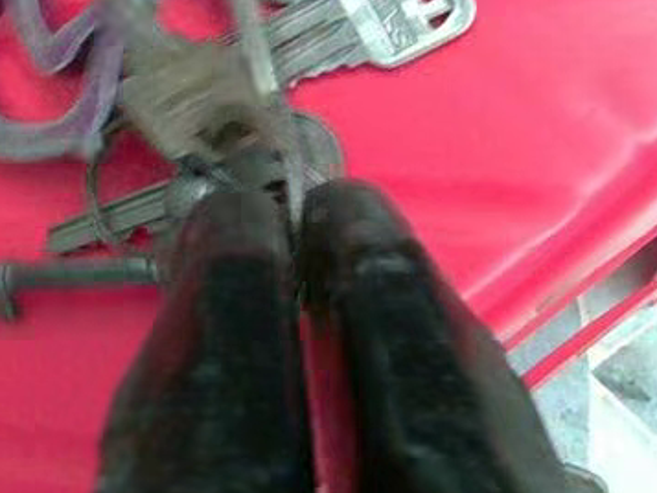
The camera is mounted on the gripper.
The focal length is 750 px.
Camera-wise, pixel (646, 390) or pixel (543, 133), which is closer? pixel (543, 133)
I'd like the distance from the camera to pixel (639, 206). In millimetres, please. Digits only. 116
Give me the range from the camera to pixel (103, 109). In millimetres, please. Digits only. 121
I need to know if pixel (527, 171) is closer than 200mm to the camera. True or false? true
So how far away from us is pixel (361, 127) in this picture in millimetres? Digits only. 121
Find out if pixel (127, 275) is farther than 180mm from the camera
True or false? false
